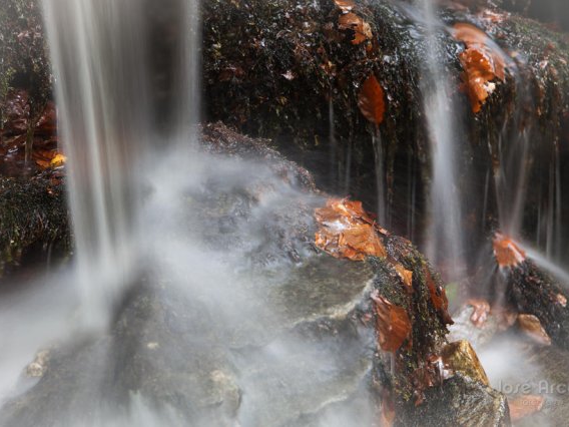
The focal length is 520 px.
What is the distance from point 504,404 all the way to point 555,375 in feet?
4.96

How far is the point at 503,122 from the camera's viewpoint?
512 cm

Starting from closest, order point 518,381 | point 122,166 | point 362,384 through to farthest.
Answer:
1. point 362,384
2. point 122,166
3. point 518,381

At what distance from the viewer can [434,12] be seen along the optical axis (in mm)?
5378

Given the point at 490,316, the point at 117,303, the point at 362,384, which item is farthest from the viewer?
the point at 490,316

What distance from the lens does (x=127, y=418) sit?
2.32m

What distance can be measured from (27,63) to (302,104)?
2.09m

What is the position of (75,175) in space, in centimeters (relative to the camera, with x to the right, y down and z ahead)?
(-133, -24, 333)

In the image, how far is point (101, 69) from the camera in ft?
10.9

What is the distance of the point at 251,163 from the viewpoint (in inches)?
149

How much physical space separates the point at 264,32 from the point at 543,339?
3716 mm

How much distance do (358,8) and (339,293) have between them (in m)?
2.86

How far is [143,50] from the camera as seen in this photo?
3783mm

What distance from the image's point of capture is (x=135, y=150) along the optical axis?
12.3 ft

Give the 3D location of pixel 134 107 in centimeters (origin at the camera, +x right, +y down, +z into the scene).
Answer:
(-107, -76, 375)

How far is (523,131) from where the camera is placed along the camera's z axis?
5.33 meters

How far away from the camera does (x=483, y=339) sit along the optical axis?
194 inches

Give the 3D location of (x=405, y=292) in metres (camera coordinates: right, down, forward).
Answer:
(0.70, 0.46, 3.04)

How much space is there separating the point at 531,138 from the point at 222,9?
344 cm

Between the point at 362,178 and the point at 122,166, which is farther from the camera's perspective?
the point at 362,178

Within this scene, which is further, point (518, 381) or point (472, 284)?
point (472, 284)

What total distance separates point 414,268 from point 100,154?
2137 mm
